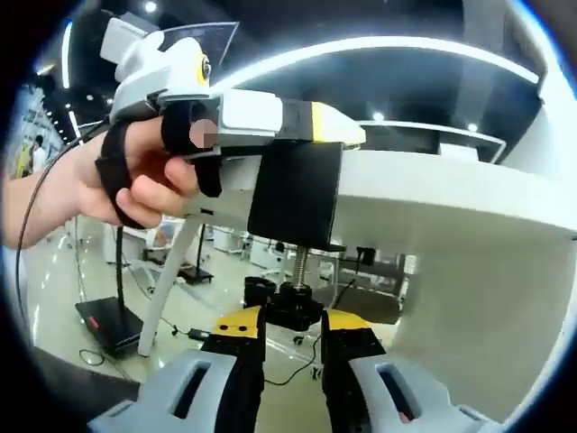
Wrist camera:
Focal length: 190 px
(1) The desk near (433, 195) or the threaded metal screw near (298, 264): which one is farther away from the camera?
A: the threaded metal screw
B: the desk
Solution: A
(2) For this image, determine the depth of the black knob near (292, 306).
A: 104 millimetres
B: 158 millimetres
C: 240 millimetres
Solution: A
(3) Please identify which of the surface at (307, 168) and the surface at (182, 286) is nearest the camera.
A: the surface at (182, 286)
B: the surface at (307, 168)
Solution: B
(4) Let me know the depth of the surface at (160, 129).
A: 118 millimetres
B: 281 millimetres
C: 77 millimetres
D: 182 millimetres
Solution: C
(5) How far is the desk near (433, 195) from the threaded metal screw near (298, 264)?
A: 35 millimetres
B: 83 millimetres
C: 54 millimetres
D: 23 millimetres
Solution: B
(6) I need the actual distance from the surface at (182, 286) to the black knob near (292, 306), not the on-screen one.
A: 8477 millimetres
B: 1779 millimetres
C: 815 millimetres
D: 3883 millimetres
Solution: B
